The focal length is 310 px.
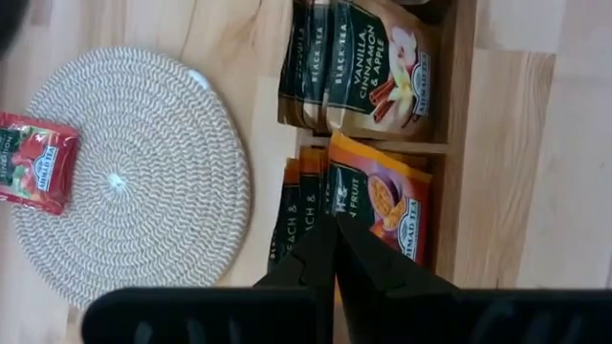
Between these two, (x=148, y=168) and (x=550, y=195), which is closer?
(x=550, y=195)

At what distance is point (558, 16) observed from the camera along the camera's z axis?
17.2 centimetres

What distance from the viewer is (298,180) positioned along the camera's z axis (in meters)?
0.137

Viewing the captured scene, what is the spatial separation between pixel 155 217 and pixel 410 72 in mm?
187

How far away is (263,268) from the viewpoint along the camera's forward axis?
20.9 centimetres

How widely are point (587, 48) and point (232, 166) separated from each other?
21.6 centimetres

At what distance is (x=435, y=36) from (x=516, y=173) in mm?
91

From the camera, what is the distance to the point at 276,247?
0.448ft

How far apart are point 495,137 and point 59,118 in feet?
0.989

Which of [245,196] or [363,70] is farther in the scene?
[245,196]

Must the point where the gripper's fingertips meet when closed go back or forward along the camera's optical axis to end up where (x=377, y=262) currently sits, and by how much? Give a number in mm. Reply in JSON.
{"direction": "back", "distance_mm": 40}

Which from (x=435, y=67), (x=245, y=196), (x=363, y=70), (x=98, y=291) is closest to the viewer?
(x=363, y=70)

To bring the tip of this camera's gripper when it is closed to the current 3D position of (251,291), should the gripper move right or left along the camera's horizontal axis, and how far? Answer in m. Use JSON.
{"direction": "left", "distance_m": 0.017}

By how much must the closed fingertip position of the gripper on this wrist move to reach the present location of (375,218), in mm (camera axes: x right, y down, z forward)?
(20, 0, 28)

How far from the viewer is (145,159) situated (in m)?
0.217

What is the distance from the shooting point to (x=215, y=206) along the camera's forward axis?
0.206 m

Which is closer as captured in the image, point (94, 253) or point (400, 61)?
point (400, 61)

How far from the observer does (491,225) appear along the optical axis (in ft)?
0.592

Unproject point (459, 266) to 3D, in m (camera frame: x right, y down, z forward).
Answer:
(0.091, 0.054, 0.184)

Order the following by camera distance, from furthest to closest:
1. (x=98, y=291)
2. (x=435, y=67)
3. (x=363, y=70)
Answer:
(x=98, y=291)
(x=435, y=67)
(x=363, y=70)

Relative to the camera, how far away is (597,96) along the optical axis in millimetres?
169

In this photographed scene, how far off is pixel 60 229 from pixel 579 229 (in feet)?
1.132

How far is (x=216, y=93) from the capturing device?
8.13 inches

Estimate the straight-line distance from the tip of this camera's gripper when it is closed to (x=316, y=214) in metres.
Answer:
0.027

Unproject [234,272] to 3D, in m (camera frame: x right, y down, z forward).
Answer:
(-0.050, 0.067, 0.212)

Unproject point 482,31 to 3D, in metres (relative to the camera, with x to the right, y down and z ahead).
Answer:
(0.103, -0.085, 0.180)

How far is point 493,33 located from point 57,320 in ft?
1.213
